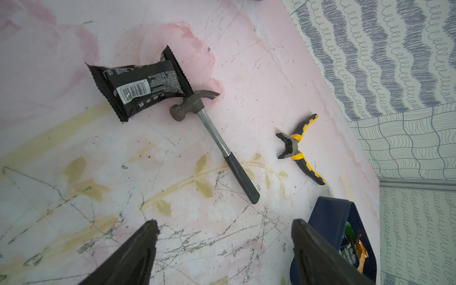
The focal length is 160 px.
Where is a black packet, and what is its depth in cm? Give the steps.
Pixel: (133, 87)
Edge pixels: (103, 94), (172, 63)
Apparent span = √((172 − 103)² + (94 − 63)²) = 76 px
Physical span ≈ 6.6 cm
Depth = focal length × physical span / apparent span = 160 × 6.6 / 76 = 13.9 cm
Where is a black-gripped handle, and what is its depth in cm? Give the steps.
Pixel: (239, 173)
Edge pixels: (228, 156), (257, 201)
Apparent span = √((257 − 228)² + (201 − 156)²) = 54 px
Physical span ≈ 7.7 cm
Depth = focal length × physical span / apparent span = 160 × 7.7 / 54 = 22.8 cm
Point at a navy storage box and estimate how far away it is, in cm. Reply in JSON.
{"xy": [333, 212], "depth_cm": 30.5}
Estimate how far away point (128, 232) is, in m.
0.14
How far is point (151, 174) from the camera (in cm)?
16.2
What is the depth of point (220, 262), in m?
0.19
